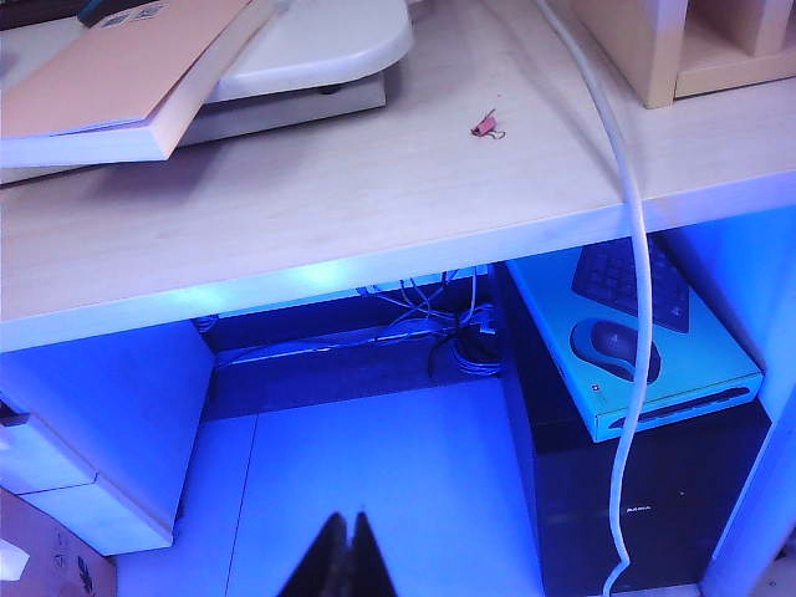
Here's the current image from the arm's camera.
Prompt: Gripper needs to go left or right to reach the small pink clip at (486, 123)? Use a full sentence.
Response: Relative to my fingers, the small pink clip at (486, 123) is on my right.

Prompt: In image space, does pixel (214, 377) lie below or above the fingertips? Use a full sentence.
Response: Pixel (214, 377) appears above the fingertips in the image.

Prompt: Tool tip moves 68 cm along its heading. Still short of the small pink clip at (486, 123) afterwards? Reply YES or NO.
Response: NO.

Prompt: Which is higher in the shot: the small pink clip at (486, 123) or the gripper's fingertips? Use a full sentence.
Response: In the shot, the small pink clip at (486, 123) appears higher than the gripper's fingertips.

